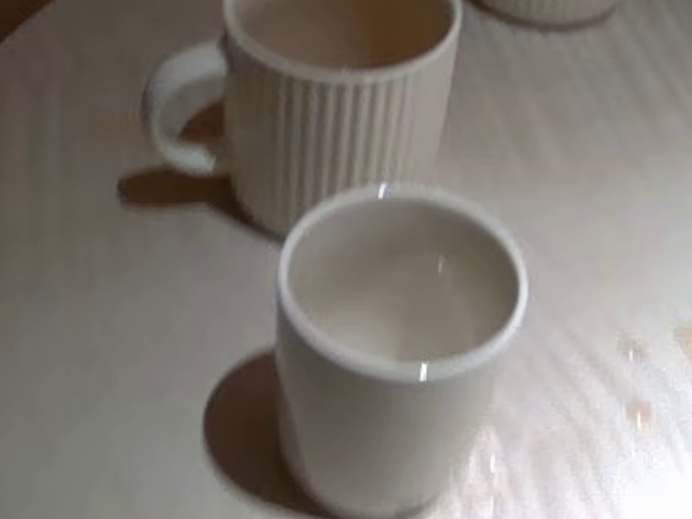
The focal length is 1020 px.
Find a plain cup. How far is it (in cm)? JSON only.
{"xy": [400, 260], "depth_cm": 34.1}
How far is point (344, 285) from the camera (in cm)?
34.0
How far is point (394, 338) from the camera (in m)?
0.354
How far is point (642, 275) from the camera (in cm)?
43.5
